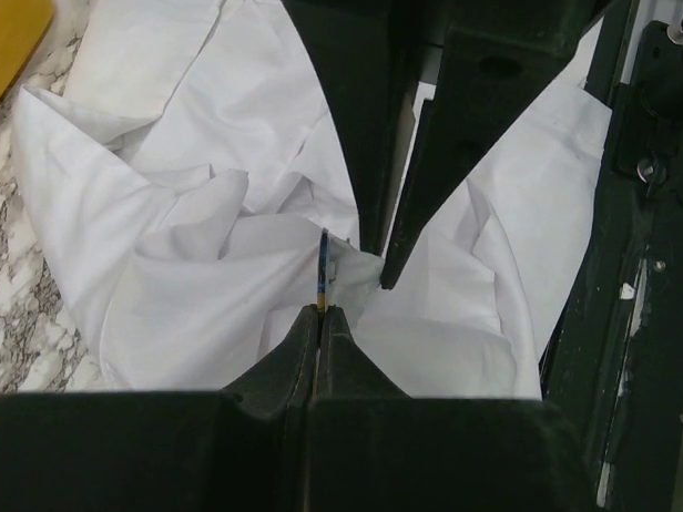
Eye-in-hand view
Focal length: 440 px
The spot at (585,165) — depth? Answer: 433 millimeters
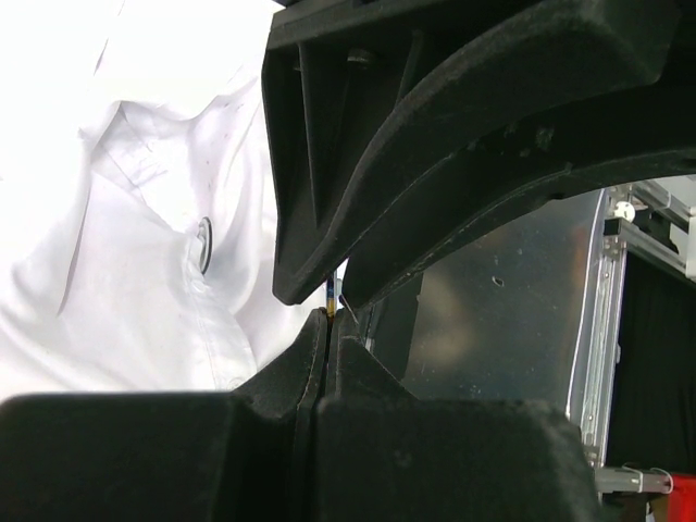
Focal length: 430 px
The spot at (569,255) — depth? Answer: 683 millimeters
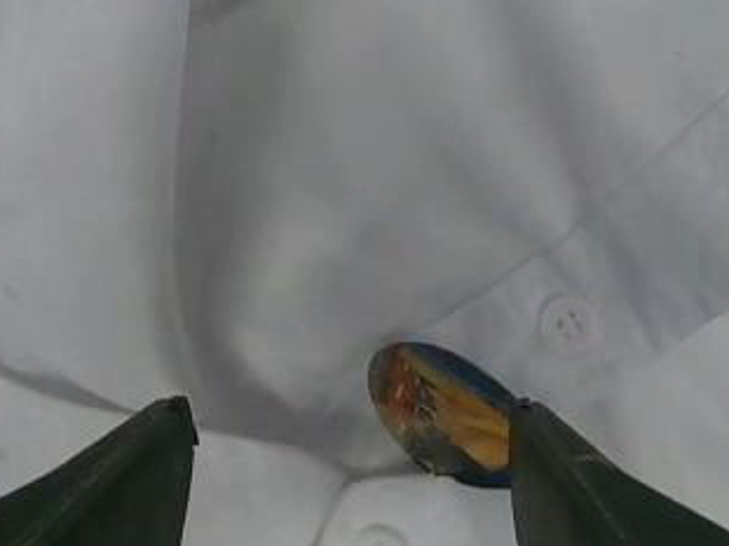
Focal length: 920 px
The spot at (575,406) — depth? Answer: 188 millimeters
